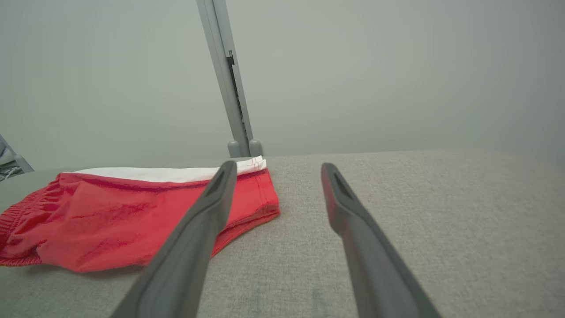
Estimate the extra distance from the camera to the spot at (321, 217) compared with the spot at (378, 249). I need it in cm. approx. 16.7 cm
Check whether the distance from the camera to the spot at (134, 48) exceeds 20 cm. Reply YES or NO. YES
How far does the spot at (412, 27) sit from the spot at (83, 85), in cm? approx. 91.3 cm
Looking at this photo, what's the depth of the spot at (412, 27), in cm? approx. 45.7 cm
Estimate the distance that separates the spot at (401, 161) and the spot at (265, 176). I need it in cm. approx. 20.0 cm
From this vantage point, how far off is the spot at (83, 85), in cm? approx. 64.1 cm
Find the distance between the spot at (401, 161) and the camera. I need it in cm. approx. 31.5 cm
what is distance of the spot at (265, 176) to the camera
I need it in cm. approx. 29.0 cm
